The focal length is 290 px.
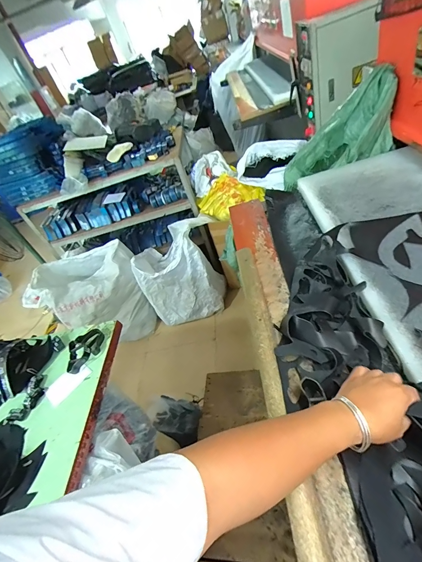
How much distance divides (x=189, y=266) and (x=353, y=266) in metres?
1.285

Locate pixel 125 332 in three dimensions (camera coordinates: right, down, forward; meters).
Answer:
(-0.541, 0.327, 1.861)

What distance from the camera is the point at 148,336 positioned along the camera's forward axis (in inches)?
77.91

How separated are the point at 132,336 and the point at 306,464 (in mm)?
1709

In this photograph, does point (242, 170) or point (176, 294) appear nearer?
point (242, 170)

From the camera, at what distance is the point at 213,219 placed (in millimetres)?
1866

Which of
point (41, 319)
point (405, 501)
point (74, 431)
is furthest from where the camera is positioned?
point (41, 319)

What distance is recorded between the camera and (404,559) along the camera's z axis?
1.103 ft

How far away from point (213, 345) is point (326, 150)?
4.372 feet

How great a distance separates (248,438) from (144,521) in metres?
0.144

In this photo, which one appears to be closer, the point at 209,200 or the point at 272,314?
the point at 272,314

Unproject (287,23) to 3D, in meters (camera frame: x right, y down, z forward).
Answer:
(0.445, -1.493, 1.702)

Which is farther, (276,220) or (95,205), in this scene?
(95,205)

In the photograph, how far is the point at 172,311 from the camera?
1.944m

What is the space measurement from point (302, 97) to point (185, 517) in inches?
71.82

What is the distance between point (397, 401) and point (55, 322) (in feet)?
7.500

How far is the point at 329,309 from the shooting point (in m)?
0.596

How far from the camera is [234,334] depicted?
1.926 metres

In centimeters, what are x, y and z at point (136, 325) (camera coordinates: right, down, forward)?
(-48.2, 28.7, 190.0)

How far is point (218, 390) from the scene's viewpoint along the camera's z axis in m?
1.506

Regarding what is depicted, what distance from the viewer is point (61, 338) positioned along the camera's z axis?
1.130m

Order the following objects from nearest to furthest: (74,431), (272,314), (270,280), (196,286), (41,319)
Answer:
(272,314) → (270,280) → (74,431) → (196,286) → (41,319)

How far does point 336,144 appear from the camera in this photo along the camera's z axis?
991mm
